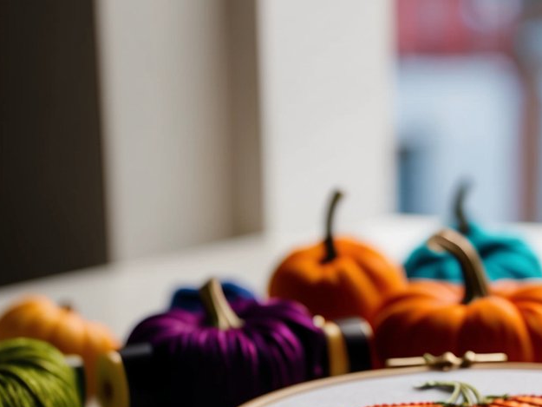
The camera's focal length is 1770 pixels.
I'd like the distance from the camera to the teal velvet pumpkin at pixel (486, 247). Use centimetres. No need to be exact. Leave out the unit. 73
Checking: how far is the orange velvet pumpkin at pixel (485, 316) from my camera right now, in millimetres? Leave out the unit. 623
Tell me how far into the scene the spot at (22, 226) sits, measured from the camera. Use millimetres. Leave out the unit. 889
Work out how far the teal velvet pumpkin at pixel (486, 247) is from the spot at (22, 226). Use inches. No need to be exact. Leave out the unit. 11
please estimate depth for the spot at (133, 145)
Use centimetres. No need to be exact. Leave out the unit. 90
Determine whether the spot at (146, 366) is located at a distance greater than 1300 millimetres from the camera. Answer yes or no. no
